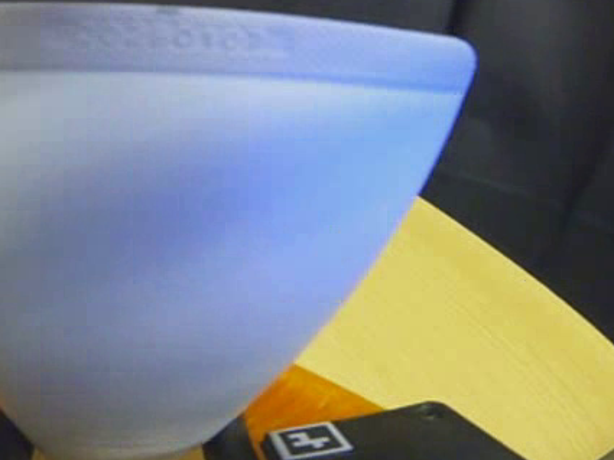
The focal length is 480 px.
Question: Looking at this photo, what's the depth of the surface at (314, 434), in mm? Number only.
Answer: 89

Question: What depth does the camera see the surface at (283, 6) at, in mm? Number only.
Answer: 414

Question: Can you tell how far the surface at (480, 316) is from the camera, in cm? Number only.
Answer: 27

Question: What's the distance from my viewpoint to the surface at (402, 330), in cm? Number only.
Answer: 24

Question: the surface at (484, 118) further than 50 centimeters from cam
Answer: Yes.

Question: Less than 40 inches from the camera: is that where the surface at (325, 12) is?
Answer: Yes.

